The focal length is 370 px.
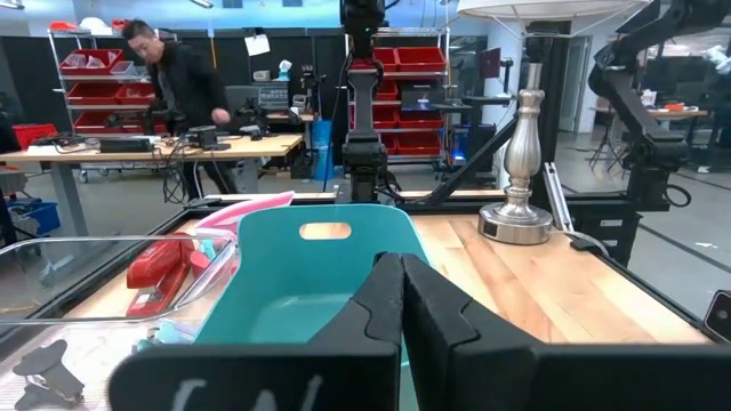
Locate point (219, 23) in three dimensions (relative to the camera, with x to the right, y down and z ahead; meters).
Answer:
(-1.978, -2.475, 4.886)

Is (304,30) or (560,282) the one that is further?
(304,30)

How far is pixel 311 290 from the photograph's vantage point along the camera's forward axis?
1.521 feet

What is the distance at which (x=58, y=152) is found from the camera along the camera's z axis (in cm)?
208.2

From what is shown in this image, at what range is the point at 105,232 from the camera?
9.862ft

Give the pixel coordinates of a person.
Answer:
(171, 79)

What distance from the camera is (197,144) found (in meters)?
2.19

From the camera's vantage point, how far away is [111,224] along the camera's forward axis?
10.395 feet

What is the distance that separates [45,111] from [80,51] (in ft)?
2.89

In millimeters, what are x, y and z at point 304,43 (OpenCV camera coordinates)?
(-860, -2220, 4947)

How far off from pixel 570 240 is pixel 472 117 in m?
3.78

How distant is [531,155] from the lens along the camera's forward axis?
618mm

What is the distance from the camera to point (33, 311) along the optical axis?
41.2 centimetres

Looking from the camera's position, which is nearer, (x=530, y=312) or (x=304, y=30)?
(x=530, y=312)

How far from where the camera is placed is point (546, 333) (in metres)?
0.40

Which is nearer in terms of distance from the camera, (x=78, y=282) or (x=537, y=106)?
(x=78, y=282)

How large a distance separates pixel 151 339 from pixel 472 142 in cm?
422.7

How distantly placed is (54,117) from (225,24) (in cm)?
247.9
